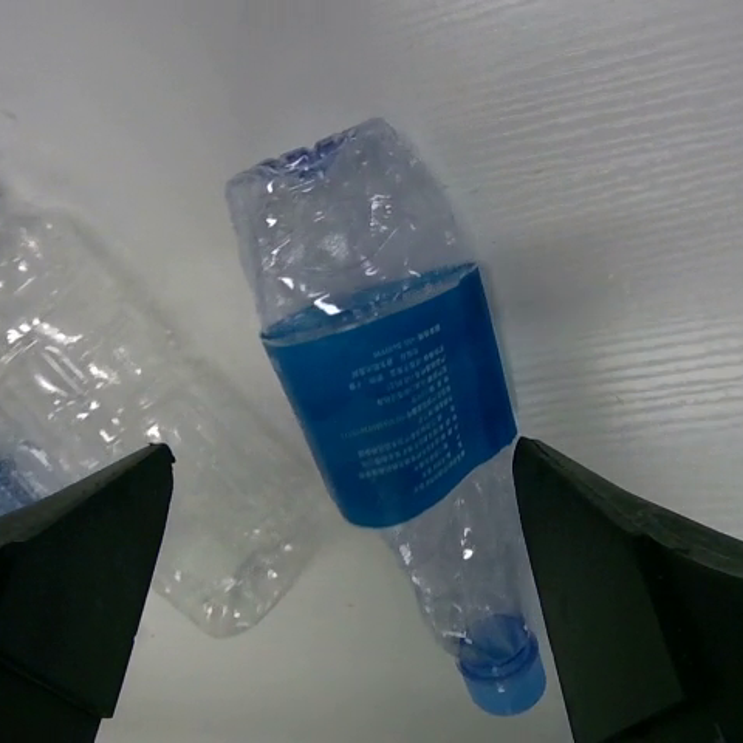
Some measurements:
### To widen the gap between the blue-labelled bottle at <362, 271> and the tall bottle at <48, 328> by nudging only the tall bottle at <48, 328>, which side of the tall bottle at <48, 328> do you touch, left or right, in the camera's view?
right

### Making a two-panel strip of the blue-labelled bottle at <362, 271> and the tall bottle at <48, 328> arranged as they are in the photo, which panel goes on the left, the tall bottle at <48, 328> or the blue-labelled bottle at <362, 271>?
the tall bottle

